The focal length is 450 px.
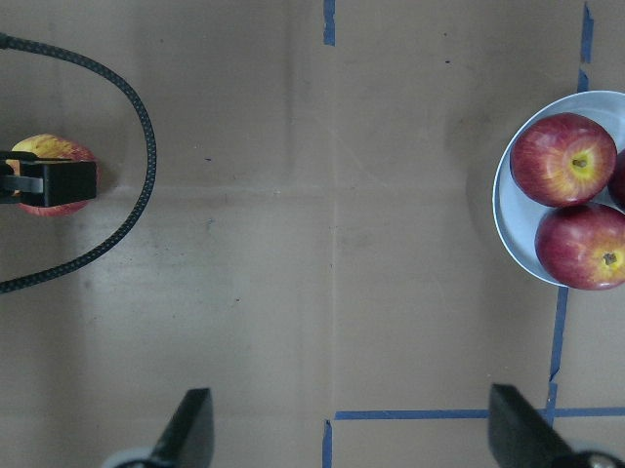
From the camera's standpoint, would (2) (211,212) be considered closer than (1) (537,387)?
Yes

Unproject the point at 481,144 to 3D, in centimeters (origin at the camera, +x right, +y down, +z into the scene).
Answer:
(15.9, -8.6, 43.0)

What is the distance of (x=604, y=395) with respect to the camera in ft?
1.577

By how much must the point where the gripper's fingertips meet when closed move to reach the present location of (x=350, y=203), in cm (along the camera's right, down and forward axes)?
(2.3, -8.9, 27.9)

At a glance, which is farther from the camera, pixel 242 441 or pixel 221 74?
pixel 242 441

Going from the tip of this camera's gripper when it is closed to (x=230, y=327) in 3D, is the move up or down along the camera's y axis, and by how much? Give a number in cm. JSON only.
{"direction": "down", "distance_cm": 3.6}

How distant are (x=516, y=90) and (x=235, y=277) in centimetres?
32.1

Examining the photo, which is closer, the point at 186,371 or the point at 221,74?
the point at 221,74

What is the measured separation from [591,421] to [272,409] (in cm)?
34.3

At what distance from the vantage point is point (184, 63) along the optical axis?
0.413 meters

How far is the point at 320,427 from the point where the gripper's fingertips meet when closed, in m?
0.356

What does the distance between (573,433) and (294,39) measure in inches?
19.72

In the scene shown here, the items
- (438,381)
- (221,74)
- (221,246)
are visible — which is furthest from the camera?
(438,381)

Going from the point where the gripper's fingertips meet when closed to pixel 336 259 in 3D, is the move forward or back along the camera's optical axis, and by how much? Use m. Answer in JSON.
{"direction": "forward", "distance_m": 0.289}

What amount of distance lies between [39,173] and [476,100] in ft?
1.200

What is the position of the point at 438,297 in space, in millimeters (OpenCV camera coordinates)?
(126, 63, 458)

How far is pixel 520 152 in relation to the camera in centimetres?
38.5

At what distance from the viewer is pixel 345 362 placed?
1.542ft

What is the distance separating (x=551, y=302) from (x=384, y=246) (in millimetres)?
182

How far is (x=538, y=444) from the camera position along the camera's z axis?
112 mm

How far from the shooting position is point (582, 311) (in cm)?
46.2

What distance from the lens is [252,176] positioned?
0.433 metres

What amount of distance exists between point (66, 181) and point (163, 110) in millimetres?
128

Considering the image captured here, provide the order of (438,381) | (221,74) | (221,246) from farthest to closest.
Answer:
(438,381), (221,246), (221,74)

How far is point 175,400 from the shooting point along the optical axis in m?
0.476

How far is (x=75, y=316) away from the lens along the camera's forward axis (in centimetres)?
45.7

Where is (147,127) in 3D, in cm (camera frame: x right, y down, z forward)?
(-15.5, -10.1, 42.3)
